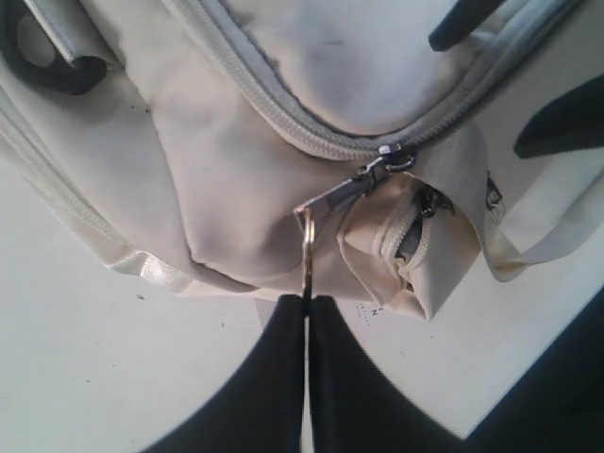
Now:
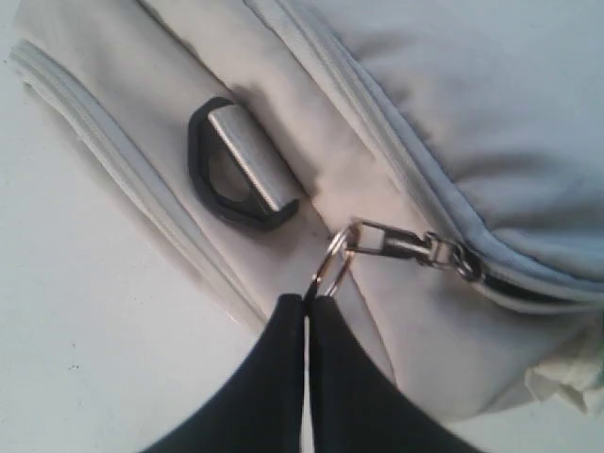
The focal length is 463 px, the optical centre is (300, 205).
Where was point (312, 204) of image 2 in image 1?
[127, 74]
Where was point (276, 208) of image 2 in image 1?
[70, 59]
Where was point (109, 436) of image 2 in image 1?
out of view
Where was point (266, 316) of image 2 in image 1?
[65, 174]
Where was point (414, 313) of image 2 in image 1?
[205, 161]
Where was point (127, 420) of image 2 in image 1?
out of view
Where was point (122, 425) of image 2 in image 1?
out of view
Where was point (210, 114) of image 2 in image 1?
out of view
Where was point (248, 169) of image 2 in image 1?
[45, 22]
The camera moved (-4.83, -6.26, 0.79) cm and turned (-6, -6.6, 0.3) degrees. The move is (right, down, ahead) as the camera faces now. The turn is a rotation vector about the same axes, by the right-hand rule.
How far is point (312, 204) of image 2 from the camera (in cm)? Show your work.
Same point in image 1: (127, 74)
Lens distortion: small
With the camera's turn undone = (127, 74) rotated by (6, 6.6, -0.3) degrees = (180, 26)
Parallax in y = 26 - 204 = -178 px
Pixels from centre = 26 - 205 = -179 px
Depth = (focal length · move down - pixels from centre · move ahead) / parallax = (463 · (-6.26) - (-179) · 0.79) / (-178) = (-2898.38 - (-141.41)) / (-178) = -2756.97 / (-178) = 15.5 cm
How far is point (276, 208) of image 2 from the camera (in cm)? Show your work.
Same point in image 1: (70, 59)
Lens distortion: small
With the camera's turn undone = (70, 59) rotated by (6, 6.6, -0.3) degrees = (125, 14)
Parallax in y = 14 - 208 = -194 px
Pixels from centre = 14 - 205 = -191 px
Depth = (focal length · move down - pixels from centre · move ahead) / parallax = (463 · (-6.26) - (-191) · 0.79) / (-194) = (-2898.38 - (-150.89)) / (-194) = -2747.49 / (-194) = 14.2 cm
